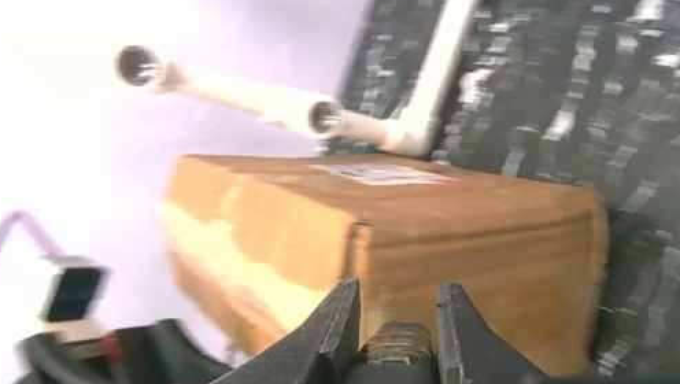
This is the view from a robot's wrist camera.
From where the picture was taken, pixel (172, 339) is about 468 millimetres away.
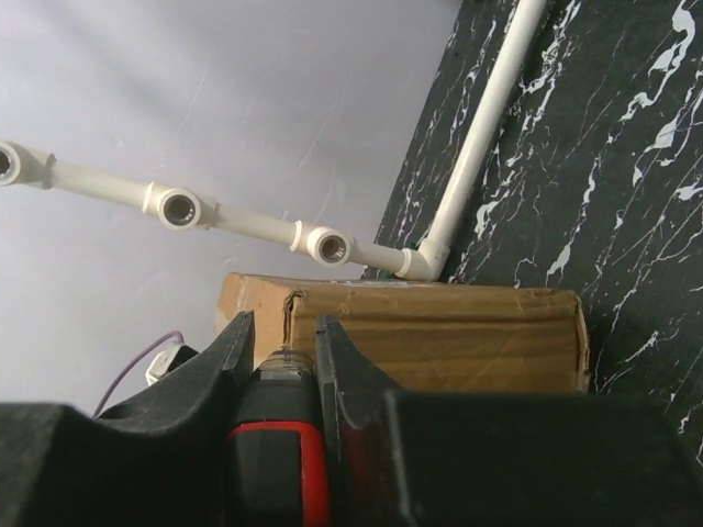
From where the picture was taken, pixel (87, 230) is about 693 millimetres away.
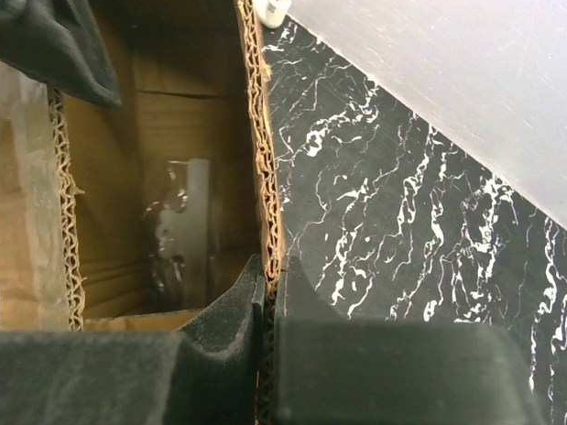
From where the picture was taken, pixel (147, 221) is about 201 millimetres away.
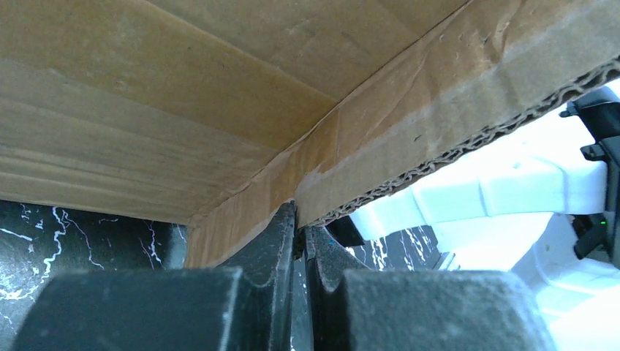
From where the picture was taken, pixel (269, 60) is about 136 millimetres away.
